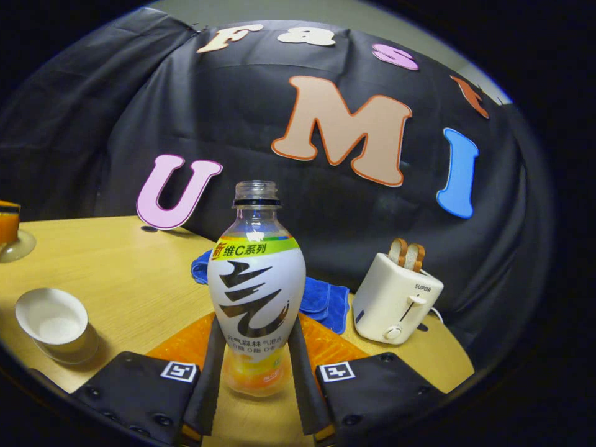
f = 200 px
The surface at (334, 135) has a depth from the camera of twenty-one inches.
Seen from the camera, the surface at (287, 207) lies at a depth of twenty-four inches.
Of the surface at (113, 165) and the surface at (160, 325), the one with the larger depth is the surface at (113, 165).
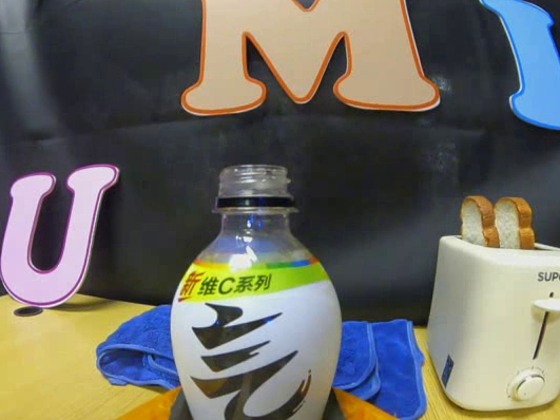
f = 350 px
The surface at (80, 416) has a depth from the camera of nine inches.
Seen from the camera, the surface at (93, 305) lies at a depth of twenty-two inches.
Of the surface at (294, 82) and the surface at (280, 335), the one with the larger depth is the surface at (294, 82).
